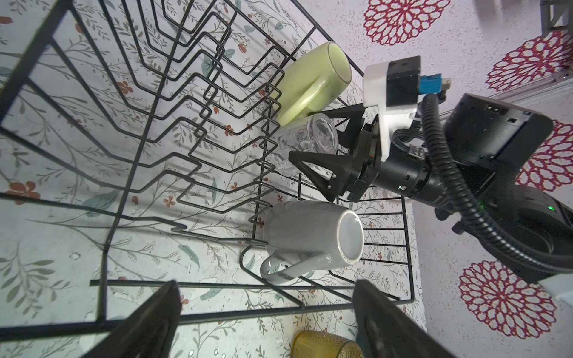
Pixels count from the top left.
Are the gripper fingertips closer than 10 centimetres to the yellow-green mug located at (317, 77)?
no
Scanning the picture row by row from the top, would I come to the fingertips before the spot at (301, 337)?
yes
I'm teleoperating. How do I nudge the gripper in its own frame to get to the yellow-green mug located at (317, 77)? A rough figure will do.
right: 2 inches; up: 3 inches; forward: 9 inches
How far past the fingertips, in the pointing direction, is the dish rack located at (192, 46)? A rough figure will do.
approximately 10 inches
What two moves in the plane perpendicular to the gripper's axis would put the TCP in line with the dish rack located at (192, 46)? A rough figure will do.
left: 4 inches; up: 4 inches
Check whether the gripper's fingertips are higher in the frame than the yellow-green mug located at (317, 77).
no
